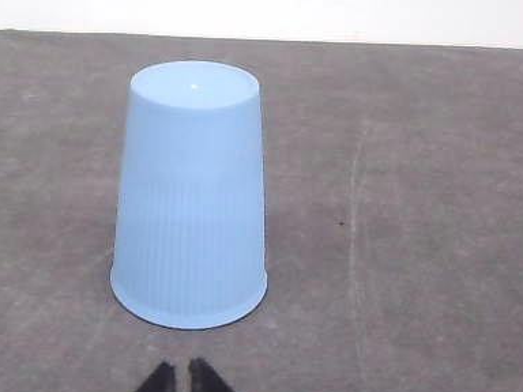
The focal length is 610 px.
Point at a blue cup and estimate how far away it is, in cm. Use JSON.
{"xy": [187, 271], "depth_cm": 28.2}
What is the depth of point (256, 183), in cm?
28.3
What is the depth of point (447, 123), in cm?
51.0
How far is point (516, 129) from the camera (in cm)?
50.0
